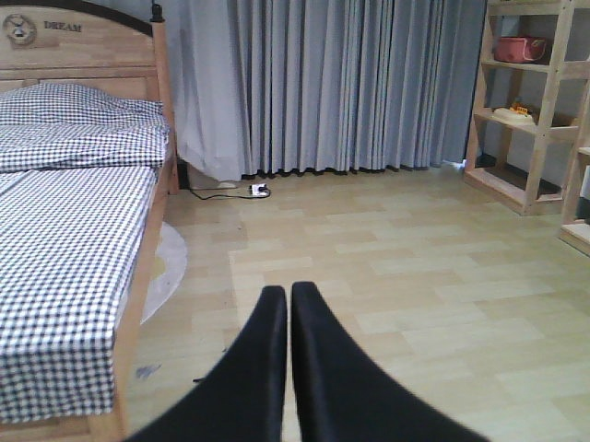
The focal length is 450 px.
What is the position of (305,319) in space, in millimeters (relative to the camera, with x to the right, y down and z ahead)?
(4, 25, 96)

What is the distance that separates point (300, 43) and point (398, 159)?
1.088 metres

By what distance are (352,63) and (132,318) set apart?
239.9 cm

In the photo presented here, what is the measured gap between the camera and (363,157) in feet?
10.851

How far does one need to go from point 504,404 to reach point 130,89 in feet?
7.783

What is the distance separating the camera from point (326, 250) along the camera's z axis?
221.2 cm

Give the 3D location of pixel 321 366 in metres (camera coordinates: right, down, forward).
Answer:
(0.006, 0.029, 0.079)

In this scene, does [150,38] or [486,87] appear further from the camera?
[486,87]

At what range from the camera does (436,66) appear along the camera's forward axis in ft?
10.469

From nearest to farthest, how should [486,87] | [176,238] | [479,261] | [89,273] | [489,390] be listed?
1. [89,273]
2. [489,390]
3. [479,261]
4. [176,238]
5. [486,87]

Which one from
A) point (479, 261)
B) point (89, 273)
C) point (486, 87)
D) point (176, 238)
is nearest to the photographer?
point (89, 273)

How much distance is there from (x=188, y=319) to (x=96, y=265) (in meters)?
0.672

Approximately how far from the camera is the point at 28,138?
6.274ft

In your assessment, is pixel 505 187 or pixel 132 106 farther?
pixel 505 187

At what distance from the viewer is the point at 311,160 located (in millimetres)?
3286

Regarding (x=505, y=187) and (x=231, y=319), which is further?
(x=505, y=187)

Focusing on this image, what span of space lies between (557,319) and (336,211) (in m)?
1.257

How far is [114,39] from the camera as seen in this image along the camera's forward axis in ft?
8.394

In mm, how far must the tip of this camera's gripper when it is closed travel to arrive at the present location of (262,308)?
20

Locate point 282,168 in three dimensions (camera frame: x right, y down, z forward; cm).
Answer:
(-2.6, -23.1, 331.1)

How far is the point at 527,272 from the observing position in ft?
6.695

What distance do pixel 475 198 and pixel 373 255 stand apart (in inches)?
42.67

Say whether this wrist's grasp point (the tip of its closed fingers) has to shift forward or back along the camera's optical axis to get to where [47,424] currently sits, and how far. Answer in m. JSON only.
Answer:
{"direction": "forward", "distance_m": 0.833}

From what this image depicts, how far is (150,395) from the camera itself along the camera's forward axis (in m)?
1.353

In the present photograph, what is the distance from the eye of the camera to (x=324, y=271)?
2039mm

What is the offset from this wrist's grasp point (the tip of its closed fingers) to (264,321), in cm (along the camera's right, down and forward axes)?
(-0.5, -0.5, -2.5)

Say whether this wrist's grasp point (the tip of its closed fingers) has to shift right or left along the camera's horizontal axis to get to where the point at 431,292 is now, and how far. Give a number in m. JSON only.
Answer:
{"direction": "right", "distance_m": 0.598}
